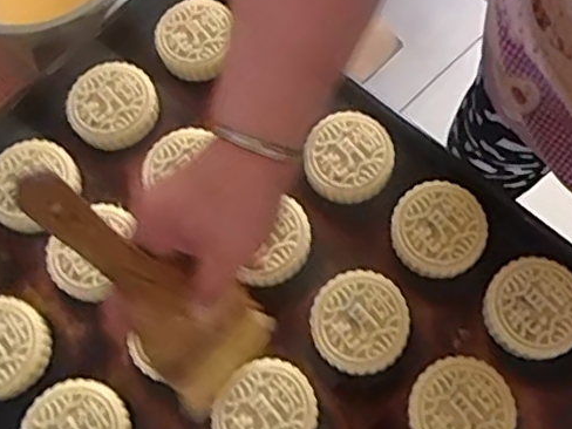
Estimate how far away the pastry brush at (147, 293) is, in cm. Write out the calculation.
Edge pixels: (29, 173), (215, 400)
Physical size across the line of sight ~ 17.3 cm
Size in the image = sqrt((215 - 29)**2 + (400 - 173)**2) = 293 px
Focal length ~ 690 px
Depth = focal length * physical size / size in the image = 690 * 17.3 / 293 = 40.7 cm
